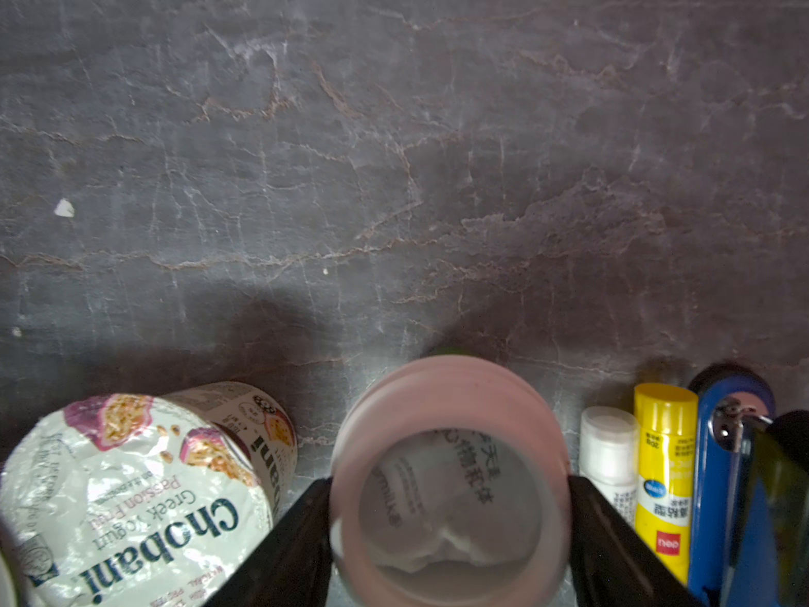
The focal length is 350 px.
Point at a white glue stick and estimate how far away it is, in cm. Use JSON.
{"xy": [609, 454], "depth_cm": 15.5}
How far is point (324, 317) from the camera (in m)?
0.171
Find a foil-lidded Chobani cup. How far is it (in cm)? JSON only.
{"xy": [136, 508], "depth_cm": 12.3}
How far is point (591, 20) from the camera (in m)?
0.158
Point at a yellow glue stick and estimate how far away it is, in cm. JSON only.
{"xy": [664, 469], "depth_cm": 15.4}
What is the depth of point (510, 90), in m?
0.161
